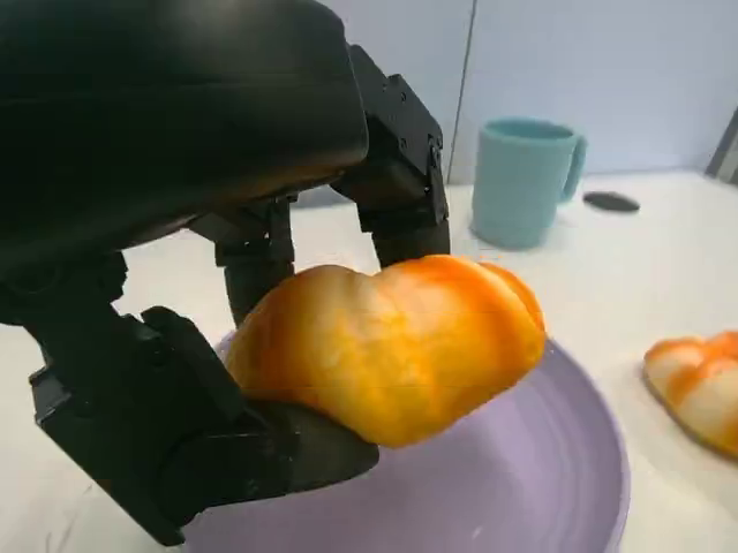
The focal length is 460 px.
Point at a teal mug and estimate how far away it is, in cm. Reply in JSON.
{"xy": [525, 177], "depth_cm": 33.3}
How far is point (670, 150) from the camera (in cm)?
51.5
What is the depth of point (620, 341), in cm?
28.3
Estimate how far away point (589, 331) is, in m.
0.29
